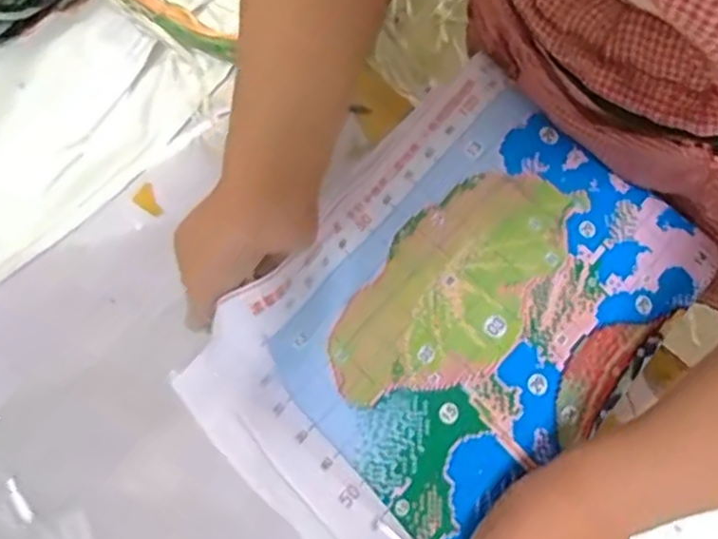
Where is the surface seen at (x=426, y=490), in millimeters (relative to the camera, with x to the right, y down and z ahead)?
(45, 129, 449)

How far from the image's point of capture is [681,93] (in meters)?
0.31

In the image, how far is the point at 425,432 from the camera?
45.8 cm

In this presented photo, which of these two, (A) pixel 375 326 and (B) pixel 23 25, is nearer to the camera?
(A) pixel 375 326

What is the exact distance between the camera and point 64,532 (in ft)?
1.70

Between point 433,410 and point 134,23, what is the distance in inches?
14.82

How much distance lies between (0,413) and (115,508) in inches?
3.95

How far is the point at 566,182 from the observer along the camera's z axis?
1.558ft

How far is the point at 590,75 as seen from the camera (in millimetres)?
331

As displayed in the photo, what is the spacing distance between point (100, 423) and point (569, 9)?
41.9cm

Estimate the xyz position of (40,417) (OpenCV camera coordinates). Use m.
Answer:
(-0.207, 0.092, 0.537)

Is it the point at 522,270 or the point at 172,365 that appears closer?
the point at 522,270

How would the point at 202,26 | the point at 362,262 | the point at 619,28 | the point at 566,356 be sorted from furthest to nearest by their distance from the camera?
the point at 202,26 → the point at 362,262 → the point at 566,356 → the point at 619,28

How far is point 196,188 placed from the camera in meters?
0.57

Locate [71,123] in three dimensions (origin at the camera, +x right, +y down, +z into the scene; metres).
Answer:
(-0.218, -0.119, 0.575)

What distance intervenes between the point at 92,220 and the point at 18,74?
13.6 centimetres

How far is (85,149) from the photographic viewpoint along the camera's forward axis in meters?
0.58

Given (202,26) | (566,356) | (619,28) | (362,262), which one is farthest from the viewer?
(202,26)

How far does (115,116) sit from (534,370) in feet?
1.23

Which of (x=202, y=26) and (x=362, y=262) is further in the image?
(x=202, y=26)

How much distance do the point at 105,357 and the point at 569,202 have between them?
0.35 meters

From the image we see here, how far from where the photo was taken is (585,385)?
1.461 feet

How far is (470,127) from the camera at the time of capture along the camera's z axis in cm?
49.5
